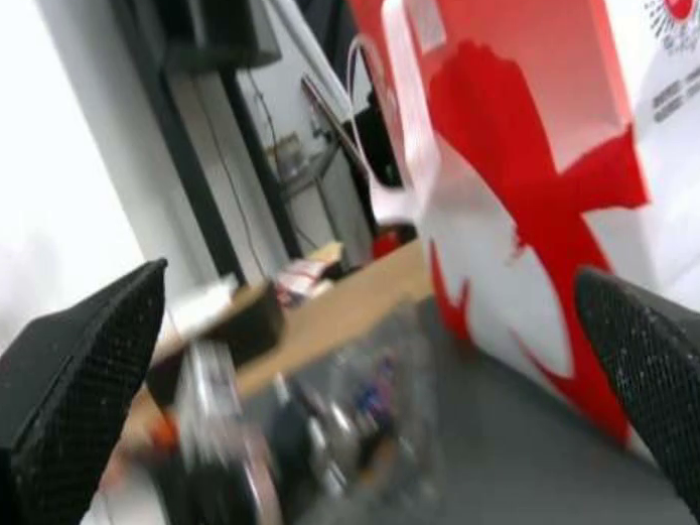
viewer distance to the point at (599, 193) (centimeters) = 25.6
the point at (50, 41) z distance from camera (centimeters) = 84.6
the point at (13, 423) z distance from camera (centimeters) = 6.9
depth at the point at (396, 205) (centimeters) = 36.9
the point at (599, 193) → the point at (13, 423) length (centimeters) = 26.2
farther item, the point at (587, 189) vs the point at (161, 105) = point at (161, 105)
